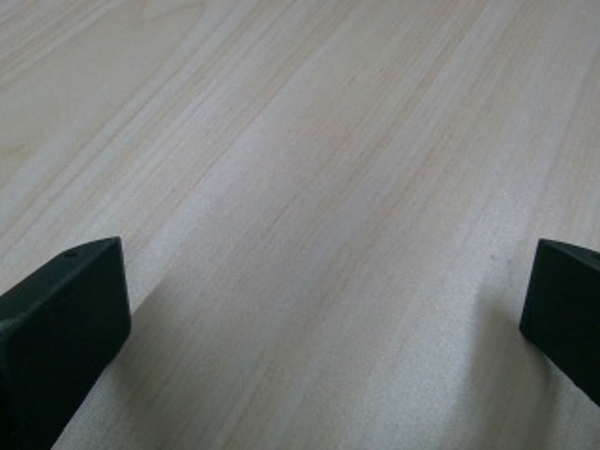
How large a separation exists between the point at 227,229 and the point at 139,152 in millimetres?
40

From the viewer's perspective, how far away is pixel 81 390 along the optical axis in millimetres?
69

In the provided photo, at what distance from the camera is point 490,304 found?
0.353 feet

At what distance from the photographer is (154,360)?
0.326ft

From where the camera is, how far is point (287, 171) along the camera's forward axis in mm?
125

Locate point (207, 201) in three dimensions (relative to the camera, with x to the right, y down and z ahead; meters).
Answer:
(-0.027, -0.007, 0.120)

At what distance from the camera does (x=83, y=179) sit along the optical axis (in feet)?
0.40

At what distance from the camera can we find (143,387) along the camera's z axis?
9.7 centimetres

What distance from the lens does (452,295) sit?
0.11m

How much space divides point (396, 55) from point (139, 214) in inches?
4.15

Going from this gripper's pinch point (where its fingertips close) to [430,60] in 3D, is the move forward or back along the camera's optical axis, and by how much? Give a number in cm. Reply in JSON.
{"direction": "forward", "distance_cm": 3.4}

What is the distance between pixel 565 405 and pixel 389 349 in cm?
4.2

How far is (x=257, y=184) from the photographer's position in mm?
123

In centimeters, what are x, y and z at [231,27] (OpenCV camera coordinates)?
(-2.6, -7.6, 15.4)

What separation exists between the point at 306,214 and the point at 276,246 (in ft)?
0.04

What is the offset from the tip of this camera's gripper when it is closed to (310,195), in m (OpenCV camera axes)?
(-0.003, -0.016, 0.008)

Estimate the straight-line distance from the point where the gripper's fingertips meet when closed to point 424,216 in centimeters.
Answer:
3.2

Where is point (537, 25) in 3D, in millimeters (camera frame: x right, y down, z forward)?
(91, -77, 157)

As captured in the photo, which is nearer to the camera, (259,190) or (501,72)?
(259,190)

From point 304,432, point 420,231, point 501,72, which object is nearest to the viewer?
point 304,432

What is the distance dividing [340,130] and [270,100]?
26 mm

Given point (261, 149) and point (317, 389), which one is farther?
point (261, 149)

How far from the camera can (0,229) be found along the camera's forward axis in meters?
0.11

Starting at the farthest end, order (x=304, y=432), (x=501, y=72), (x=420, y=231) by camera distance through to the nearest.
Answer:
(x=501, y=72) → (x=420, y=231) → (x=304, y=432)

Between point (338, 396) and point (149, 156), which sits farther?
point (149, 156)

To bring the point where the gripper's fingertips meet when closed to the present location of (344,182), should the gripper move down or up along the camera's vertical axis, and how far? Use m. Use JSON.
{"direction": "up", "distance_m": 0.020}

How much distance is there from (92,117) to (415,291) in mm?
116
